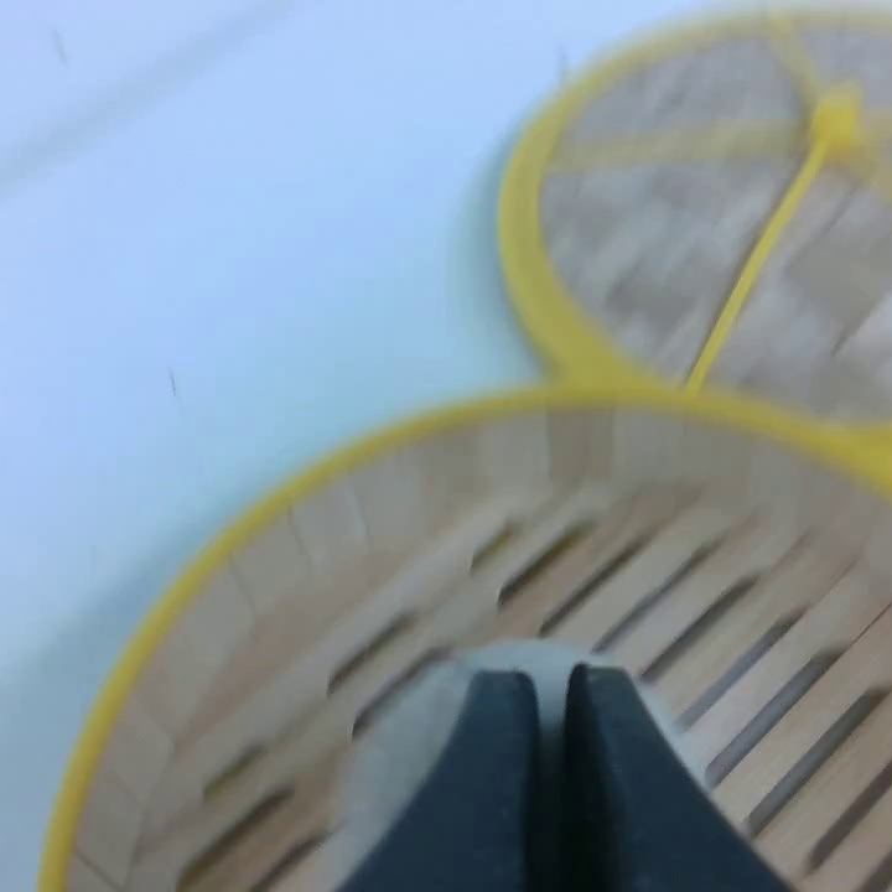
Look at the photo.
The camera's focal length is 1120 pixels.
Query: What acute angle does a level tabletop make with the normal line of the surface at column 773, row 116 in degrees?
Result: 83
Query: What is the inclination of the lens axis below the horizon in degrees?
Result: 56
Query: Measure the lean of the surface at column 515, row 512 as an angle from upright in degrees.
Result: 81
